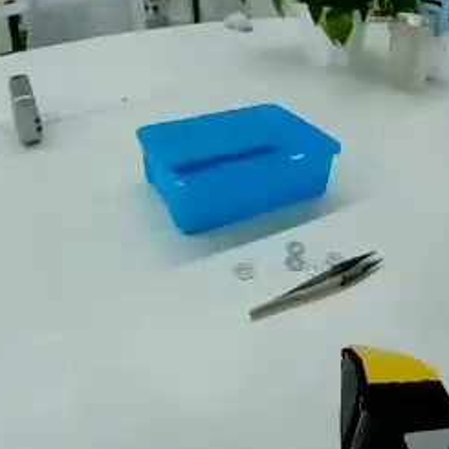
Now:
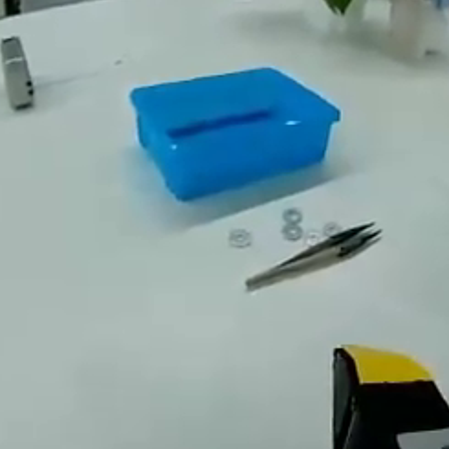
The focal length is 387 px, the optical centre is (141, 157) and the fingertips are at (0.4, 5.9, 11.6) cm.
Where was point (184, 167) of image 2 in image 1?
[189, 203]
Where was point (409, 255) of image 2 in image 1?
[412, 283]
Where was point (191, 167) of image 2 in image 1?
[197, 202]
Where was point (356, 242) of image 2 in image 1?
[358, 271]
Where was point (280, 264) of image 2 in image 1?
[283, 294]
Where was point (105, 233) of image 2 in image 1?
[112, 267]
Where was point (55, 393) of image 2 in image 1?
[61, 417]
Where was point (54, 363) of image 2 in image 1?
[59, 389]
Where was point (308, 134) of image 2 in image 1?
[310, 168]
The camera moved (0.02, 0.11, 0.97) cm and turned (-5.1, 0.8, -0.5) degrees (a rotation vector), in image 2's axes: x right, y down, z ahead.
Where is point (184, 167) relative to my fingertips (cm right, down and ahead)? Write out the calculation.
Match in image 1: (189, 203)
Lens distortion: small
Without the rotation = (189, 203) rotated by (5.1, -0.8, 0.5) degrees = (183, 169)
Shift in y = 169 − 167 = 2 px, too small to triangulate
Depth by eye ≈ 29.3 cm
Right of the camera = (x − centre x) × depth ÷ focal length = (184 − 141) × 29.3 ÷ 387 = 3.3 cm
Down from the camera = (y − centre y) × depth ÷ focal length = (167 − 157) × 29.3 ÷ 387 = 0.8 cm
From the fingertips = (right, down, depth) − fingertips = (3.3, 0.8, 29.3) − (0.4, 5.9, 11.6) = (2.9, -5.1, 17.7) cm
If I closed now, would that point be between the fingertips? no
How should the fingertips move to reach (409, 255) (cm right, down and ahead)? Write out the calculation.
Match in image 1: (412, 283)
Lens distortion: too large to triangulate
Depth by eye ≈ 23.9 cm
Right of the camera ≈ 20.6 cm
Down from the camera ≈ 7.6 cm
From the fingertips = (right, down, depth) − fingertips = (20.6, 7.6, 23.9) − (0.4, 5.9, 11.6) = (20.2, 1.7, 12.3) cm
If I closed now, would that point be between the fingertips? no
